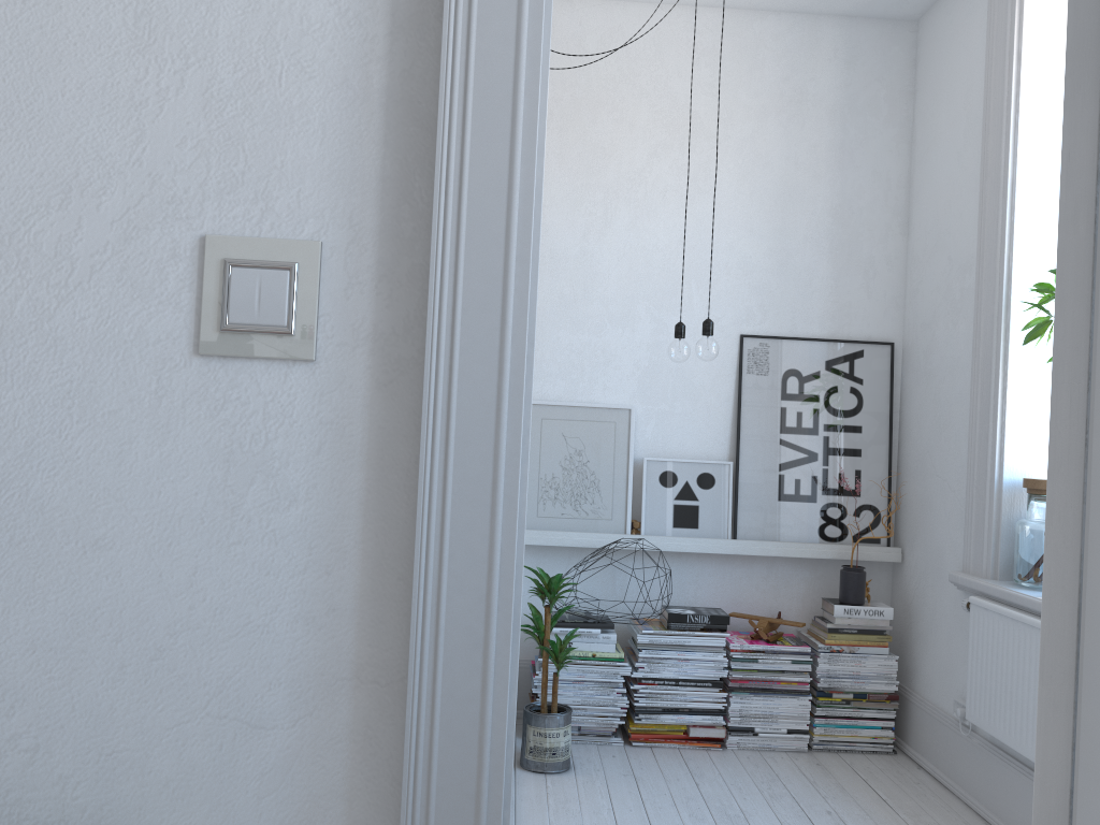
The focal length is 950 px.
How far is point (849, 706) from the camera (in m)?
3.71
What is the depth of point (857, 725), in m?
3.70
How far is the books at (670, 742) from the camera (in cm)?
368.7
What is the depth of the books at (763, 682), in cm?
370.2
